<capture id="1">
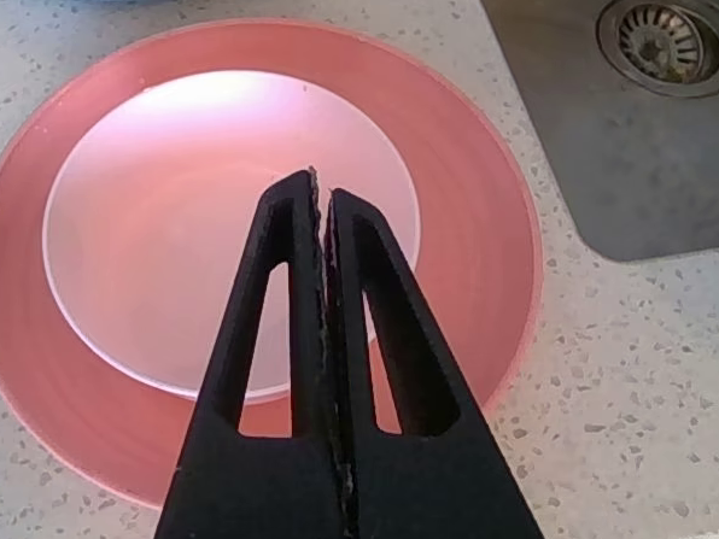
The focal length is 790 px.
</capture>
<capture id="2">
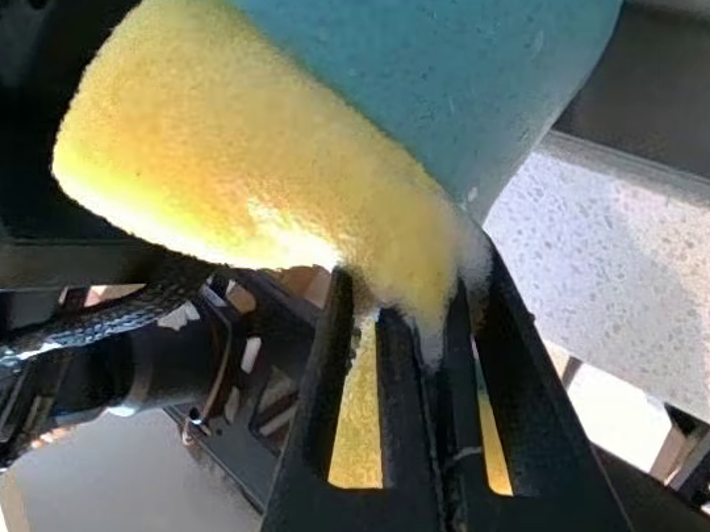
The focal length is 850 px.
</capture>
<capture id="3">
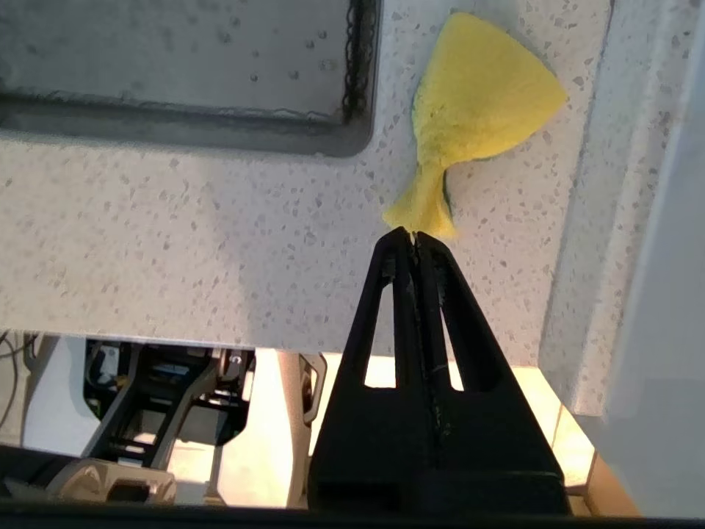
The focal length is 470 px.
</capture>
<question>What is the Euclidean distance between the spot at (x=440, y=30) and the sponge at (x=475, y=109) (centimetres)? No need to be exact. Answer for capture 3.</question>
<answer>4cm or so.</answer>
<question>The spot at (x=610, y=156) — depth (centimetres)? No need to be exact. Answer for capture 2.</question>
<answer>Somewhere near 37cm.</answer>
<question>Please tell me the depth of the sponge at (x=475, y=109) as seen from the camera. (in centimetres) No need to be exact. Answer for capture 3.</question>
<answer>That's 20cm.</answer>
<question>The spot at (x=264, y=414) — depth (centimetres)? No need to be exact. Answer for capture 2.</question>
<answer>64cm or so.</answer>
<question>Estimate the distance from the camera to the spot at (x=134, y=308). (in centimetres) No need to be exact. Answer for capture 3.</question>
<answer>That's 25cm.</answer>
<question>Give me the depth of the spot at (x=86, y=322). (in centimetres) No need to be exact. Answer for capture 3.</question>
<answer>25cm, roughly.</answer>
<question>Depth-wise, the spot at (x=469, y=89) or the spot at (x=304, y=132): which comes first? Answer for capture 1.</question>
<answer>The spot at (x=304, y=132) is nearer.</answer>
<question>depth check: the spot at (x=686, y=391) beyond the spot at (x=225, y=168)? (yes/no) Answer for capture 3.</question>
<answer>No</answer>
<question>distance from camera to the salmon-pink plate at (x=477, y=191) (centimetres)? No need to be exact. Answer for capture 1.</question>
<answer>The camera is 28cm from the salmon-pink plate at (x=477, y=191).</answer>
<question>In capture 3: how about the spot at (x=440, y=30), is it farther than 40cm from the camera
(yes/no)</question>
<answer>No</answer>
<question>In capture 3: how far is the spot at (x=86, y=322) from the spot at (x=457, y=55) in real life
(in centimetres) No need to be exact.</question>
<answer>Around 23cm.</answer>
